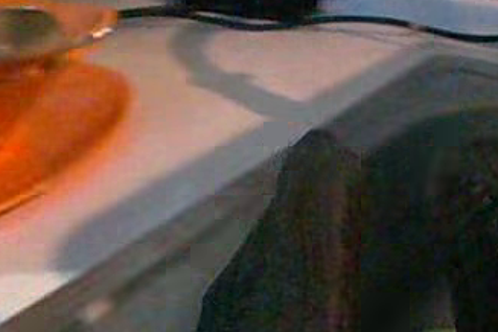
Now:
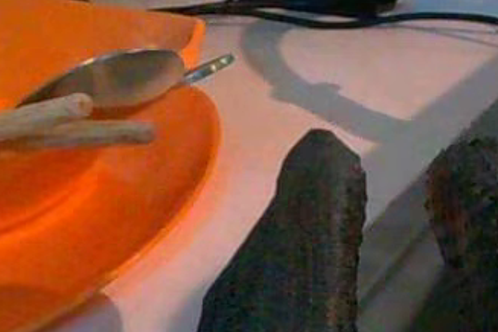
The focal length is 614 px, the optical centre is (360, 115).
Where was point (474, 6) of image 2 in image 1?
[384, 11]
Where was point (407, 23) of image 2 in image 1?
[325, 26]
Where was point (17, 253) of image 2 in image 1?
out of view
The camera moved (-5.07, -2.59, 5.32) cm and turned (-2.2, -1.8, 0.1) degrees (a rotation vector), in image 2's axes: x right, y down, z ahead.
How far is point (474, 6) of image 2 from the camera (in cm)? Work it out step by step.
In image 1: (384, 11)
Lens distortion: small
Corrected for the turn = (384, 11) rotated by (2.2, 1.8, -0.1) degrees = (403, -14)
Parallax in x = 403 - 474 = -71 px
Pixels from centre = 403 - 360 = 43 px
Depth = (focal length * move right - pixels from centre * move ahead) / parallax = (614 * (-5.07) - 43 * 5.32) / (-71) = (-3112.98 - 228.76) / (-71) = -3341.74 / (-71) = 47.1 cm
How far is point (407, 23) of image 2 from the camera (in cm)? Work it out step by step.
In image 1: (325, 26)
Lens distortion: small
Corrected for the turn = (325, 26) rotated by (2.2, 1.8, -0.1) degrees = (344, 2)
Parallax in x = 344 - 407 = -63 px
Pixels from centre = 344 - 360 = -16 px
Depth = (focal length * move right - pixels from centre * move ahead) / parallax = (614 * (-5.07) - (-16) * 5.32) / (-63) = (-3112.98 - (-85.12)) / (-63) = -3027.86 / (-63) = 48.1 cm
